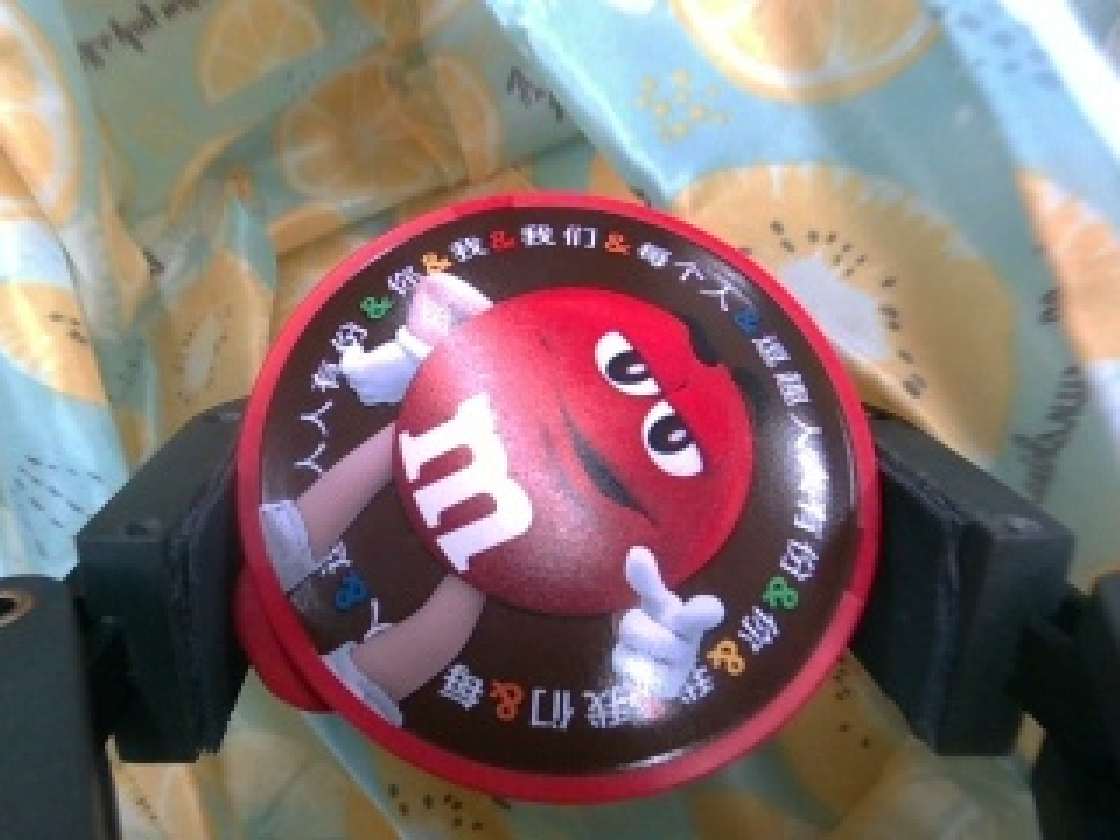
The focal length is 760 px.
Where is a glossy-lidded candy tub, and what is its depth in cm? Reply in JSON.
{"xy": [558, 488], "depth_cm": 7.7}
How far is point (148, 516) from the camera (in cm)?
6.9
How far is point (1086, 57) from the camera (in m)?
0.074
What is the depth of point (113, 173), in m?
0.171
